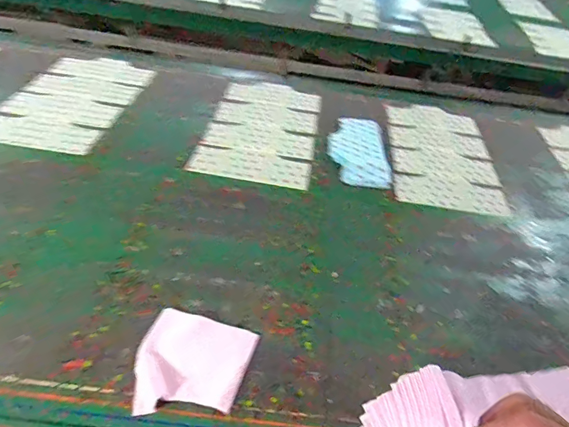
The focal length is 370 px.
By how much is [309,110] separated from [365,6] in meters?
1.64

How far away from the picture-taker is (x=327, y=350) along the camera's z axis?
621 millimetres

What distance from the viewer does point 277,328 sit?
0.64 m

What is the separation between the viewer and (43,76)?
1194 millimetres

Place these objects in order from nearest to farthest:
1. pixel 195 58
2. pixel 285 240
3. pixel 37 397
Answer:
pixel 37 397 < pixel 285 240 < pixel 195 58

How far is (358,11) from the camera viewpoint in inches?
94.63

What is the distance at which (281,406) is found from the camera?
1.825 ft

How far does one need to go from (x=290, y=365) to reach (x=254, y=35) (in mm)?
1275

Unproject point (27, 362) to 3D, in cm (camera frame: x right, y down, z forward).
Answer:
(-40.1, 23.3, 60.4)

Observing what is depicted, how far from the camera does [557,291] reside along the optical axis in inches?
29.76

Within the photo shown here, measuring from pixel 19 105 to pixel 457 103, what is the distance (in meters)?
1.42

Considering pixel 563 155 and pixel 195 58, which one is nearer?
pixel 563 155

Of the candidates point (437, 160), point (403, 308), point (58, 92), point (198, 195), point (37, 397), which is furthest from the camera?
point (58, 92)

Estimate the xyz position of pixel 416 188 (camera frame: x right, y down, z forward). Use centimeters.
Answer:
(34.5, -6.5, 95.7)

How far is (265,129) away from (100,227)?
51.7cm

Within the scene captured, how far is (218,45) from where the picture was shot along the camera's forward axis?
1.54 m

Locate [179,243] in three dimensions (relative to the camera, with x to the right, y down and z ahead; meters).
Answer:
(-0.207, 0.060, 0.751)

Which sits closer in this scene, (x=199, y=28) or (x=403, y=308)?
(x=403, y=308)

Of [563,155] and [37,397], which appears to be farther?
[563,155]

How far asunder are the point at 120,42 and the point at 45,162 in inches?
32.34

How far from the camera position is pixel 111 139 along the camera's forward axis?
3.254 feet

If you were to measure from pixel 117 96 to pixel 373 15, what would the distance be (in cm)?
177.0

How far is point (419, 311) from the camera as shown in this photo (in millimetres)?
694
